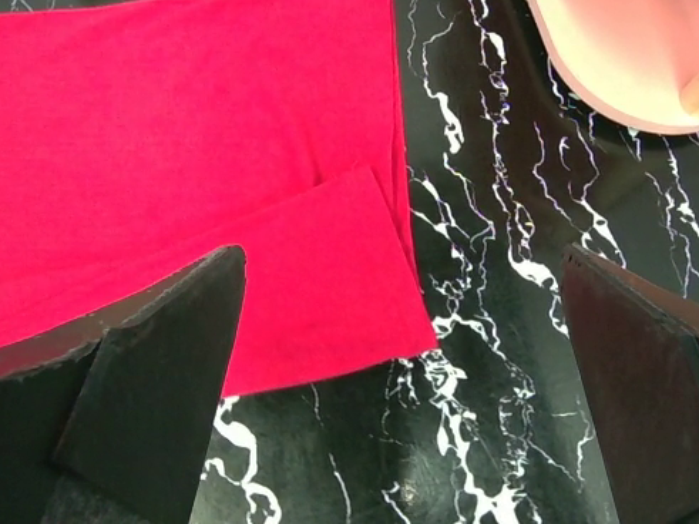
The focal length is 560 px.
> After going 30cm forward, am I still short of the red cloth at column 124, row 140?
Nope.
> How far does the red cloth at column 124, row 140 sit to either side of the jaws? No need to be exact.
The arm's lateral step to align the jaws with the red cloth at column 124, row 140 is 20cm to the left.
